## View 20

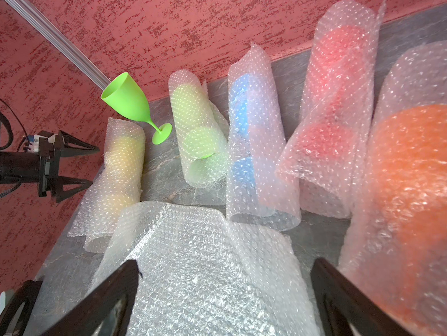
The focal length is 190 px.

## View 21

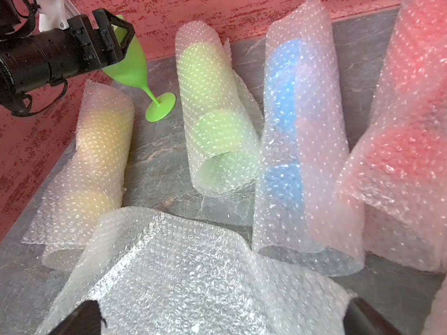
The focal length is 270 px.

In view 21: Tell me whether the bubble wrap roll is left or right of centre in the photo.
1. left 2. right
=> 2.
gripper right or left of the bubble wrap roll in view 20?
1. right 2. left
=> 1.
